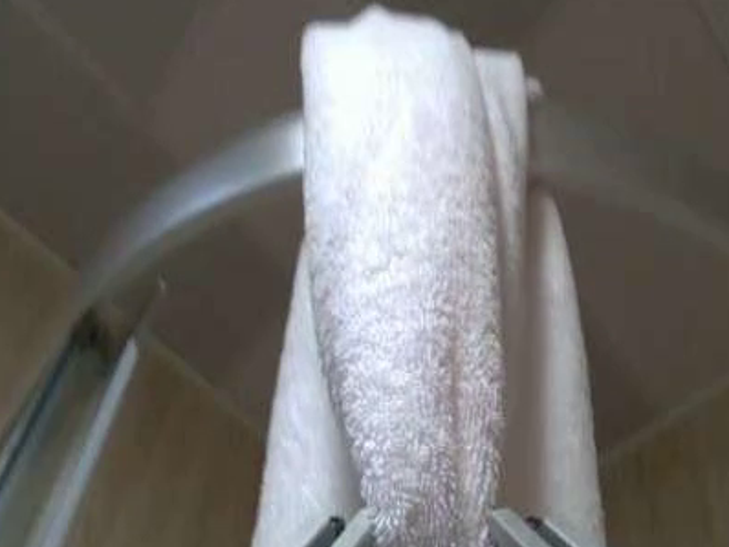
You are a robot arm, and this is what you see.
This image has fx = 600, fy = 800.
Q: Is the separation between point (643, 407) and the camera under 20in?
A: no
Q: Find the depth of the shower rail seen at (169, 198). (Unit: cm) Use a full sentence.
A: The range from the camera to the shower rail seen at (169, 198) is 49cm.
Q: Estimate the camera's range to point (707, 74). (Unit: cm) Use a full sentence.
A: The depth of point (707, 74) is 74cm.
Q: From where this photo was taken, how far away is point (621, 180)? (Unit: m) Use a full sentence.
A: Relative to the camera, point (621, 180) sits at a depth of 0.42m.
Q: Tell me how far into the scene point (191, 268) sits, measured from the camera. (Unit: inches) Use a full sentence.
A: The distance between the lens and point (191, 268) is 38in.
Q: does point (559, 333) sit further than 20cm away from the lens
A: yes
